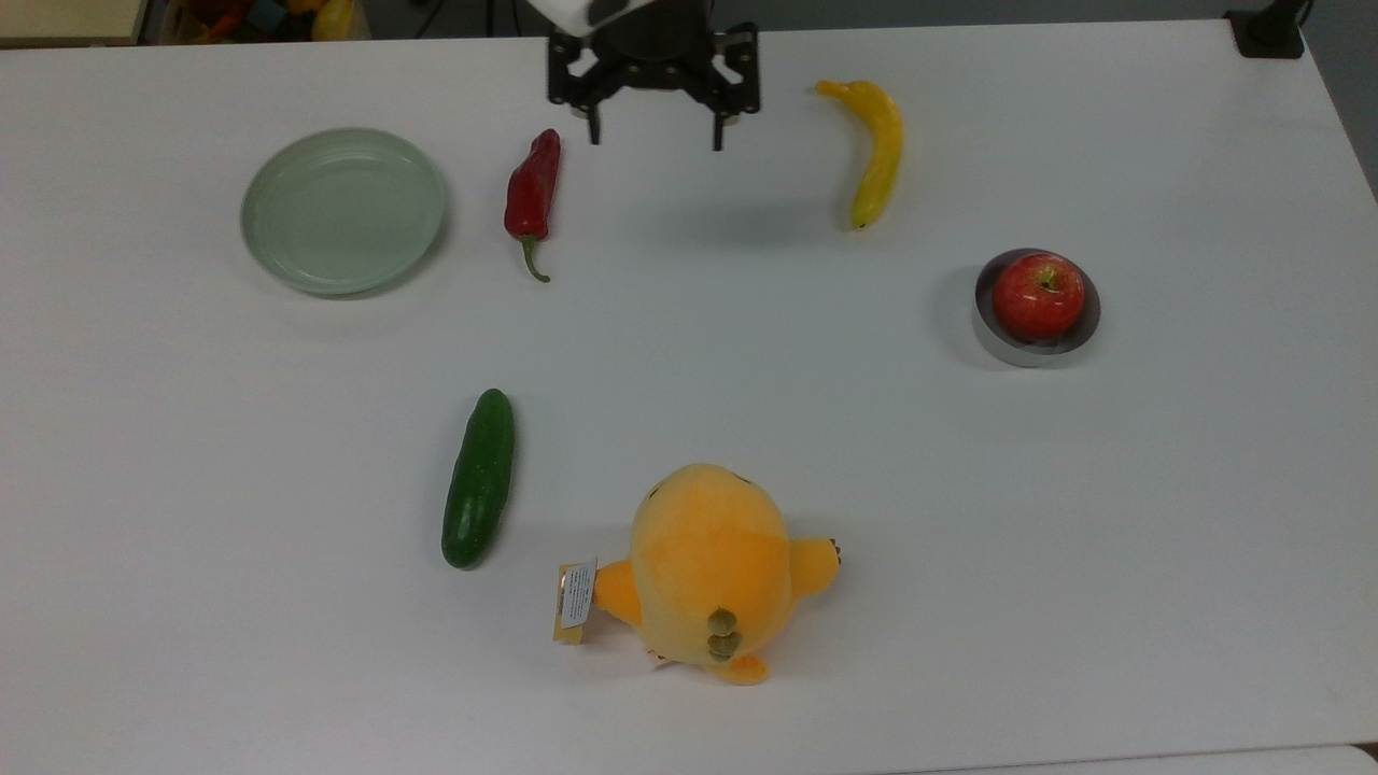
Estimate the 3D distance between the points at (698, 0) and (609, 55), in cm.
8.4
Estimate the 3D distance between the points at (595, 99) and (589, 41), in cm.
4.7
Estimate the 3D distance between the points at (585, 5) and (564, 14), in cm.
1.2
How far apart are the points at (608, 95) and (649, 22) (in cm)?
9.4
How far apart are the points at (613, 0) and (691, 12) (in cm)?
6.7
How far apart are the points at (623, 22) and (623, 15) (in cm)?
0.5
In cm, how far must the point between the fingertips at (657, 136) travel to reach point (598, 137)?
4.6
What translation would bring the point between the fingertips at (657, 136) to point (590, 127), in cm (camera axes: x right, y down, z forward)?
-4.9, -0.1, -2.1
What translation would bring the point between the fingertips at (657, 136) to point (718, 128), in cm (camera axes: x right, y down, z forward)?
4.6, 0.2, -2.8
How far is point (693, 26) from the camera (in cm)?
60.3
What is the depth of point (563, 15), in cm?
53.1
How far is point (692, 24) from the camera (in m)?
0.600
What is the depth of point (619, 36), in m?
0.603
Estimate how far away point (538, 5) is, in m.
0.544
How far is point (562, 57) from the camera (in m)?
0.648
